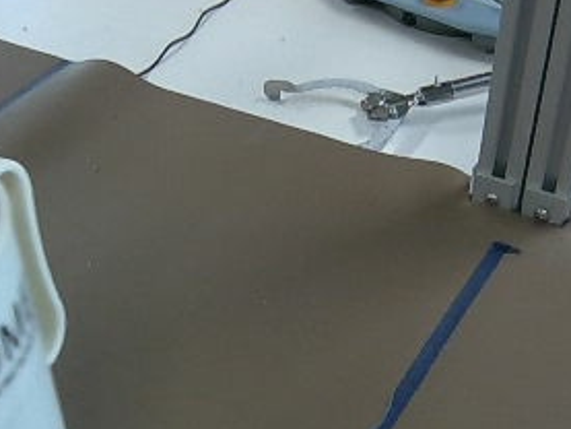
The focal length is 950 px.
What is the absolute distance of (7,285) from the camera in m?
0.23

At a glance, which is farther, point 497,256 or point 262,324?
point 497,256

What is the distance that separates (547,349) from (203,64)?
1.917ft

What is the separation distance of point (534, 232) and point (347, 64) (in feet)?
1.46

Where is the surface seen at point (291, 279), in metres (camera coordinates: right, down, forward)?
(0.004, 0.039, 0.575)

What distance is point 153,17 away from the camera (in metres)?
1.10

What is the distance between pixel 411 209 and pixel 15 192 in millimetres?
412

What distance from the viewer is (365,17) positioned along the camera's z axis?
109.4 cm

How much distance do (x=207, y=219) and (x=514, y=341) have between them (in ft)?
0.69

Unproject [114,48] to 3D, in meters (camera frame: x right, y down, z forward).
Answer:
(-0.186, -0.180, 1.043)

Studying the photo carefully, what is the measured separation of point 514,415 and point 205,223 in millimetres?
235

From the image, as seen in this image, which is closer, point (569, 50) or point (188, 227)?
point (569, 50)

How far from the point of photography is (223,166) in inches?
26.44

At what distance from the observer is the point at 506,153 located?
59.7 centimetres

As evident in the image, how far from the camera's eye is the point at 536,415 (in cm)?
49.0

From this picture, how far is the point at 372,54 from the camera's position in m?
1.02

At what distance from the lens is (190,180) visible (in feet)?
2.16

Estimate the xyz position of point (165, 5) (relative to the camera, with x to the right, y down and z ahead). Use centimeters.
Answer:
(-14.0, -24.4, 112.6)

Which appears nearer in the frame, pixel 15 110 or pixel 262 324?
pixel 262 324

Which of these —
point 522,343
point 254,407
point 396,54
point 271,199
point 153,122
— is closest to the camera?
point 254,407

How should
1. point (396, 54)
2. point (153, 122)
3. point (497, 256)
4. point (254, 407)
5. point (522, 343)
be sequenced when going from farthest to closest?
point (396, 54) > point (153, 122) > point (497, 256) > point (522, 343) > point (254, 407)

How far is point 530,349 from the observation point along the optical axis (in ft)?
1.73

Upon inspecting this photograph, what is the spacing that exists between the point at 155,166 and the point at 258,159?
2.87 inches
